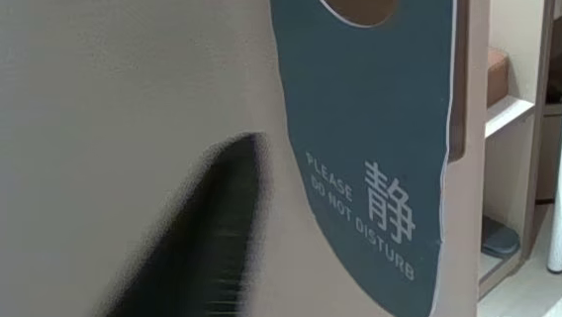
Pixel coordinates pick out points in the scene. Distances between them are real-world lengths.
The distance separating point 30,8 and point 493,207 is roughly 1311 millimeters.
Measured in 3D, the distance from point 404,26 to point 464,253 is 251 millimeters.
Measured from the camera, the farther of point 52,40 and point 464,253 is point 464,253.
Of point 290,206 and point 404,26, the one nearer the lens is point 404,26.
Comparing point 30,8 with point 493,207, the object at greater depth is point 493,207.
